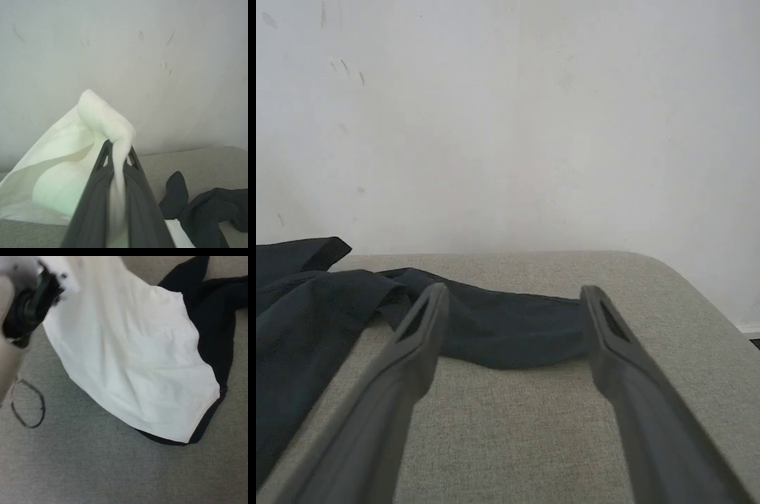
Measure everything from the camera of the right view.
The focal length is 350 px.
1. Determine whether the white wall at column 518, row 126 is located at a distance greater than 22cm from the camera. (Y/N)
Y
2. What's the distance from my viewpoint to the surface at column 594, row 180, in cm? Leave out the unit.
52
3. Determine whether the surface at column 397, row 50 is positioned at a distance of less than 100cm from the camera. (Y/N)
Y
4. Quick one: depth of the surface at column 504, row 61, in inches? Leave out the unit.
17
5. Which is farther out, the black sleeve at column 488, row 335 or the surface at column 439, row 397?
black sleeve at column 488, row 335
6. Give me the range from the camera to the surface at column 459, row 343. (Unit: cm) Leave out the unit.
28
